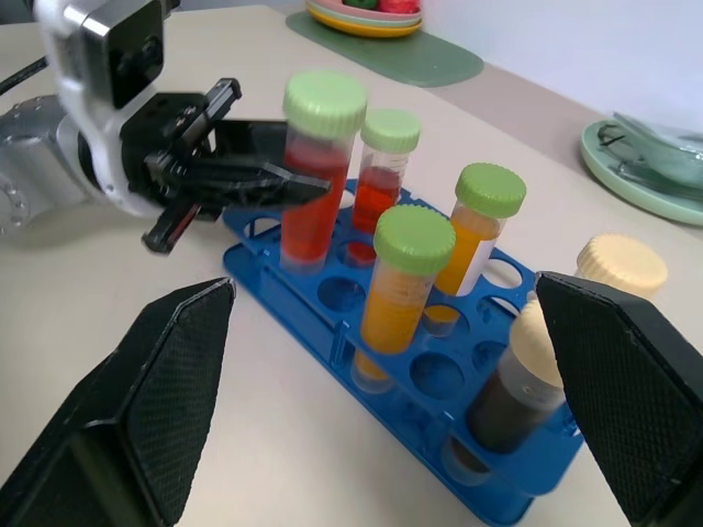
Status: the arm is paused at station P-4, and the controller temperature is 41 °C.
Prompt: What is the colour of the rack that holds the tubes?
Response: The rack is blue.

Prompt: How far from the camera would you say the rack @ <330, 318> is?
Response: The rack @ <330, 318> sits 233 mm from the camera.

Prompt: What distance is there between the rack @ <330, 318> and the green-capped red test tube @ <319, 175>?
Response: The 3D distance between the rack @ <330, 318> and the green-capped red test tube @ <319, 175> comes to 76 mm.

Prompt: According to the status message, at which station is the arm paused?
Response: Station P-4.

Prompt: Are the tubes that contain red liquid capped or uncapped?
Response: The tubes that contain red liquid are capped.

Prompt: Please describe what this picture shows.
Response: The picture shows a robotic gripper beside a rack of capped tubes containing coloured liquids on a pale table, with dishes in the background.

